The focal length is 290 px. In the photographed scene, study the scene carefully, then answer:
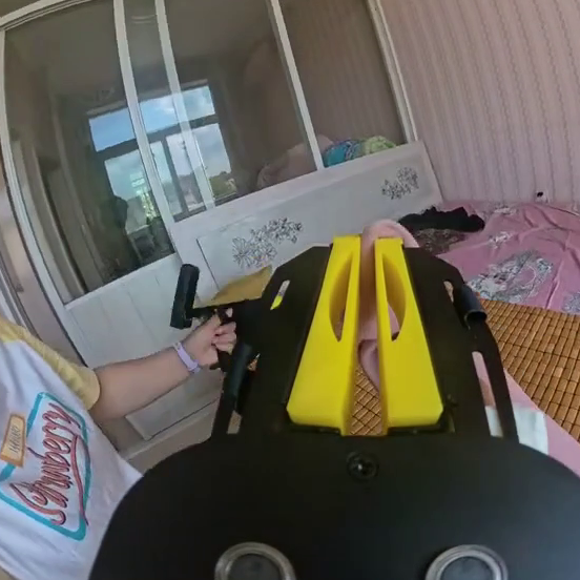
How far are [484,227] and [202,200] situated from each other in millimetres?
1500

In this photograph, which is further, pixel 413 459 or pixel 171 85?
pixel 171 85

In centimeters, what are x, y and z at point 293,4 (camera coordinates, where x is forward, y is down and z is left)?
(130.3, -173.4, 10.2)

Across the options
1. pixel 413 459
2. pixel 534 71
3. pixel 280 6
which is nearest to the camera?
pixel 413 459

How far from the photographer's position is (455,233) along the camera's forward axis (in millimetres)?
1301

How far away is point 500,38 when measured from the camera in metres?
0.938

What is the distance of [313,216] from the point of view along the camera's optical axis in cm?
156.6

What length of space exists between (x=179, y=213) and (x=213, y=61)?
0.830 metres

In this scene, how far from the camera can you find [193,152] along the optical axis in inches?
54.79

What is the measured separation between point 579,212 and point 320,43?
1.866 m

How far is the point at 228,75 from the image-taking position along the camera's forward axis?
4.381 ft

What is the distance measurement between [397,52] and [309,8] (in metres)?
0.712

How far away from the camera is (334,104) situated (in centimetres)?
164.0

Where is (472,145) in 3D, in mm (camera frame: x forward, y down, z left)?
(1493, -919, -1152)

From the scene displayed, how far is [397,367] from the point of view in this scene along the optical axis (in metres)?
0.068

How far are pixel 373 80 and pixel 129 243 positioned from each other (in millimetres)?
1847

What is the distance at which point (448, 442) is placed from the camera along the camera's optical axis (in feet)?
0.156

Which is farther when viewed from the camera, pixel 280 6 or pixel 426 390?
pixel 280 6

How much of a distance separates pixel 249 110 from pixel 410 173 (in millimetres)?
1122

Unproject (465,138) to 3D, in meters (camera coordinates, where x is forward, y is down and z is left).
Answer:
(1.502, -0.973, -1.115)

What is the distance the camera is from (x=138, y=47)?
109.8 centimetres

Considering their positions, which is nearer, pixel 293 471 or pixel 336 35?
pixel 293 471

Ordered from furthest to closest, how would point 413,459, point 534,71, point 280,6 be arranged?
point 280,6 → point 534,71 → point 413,459
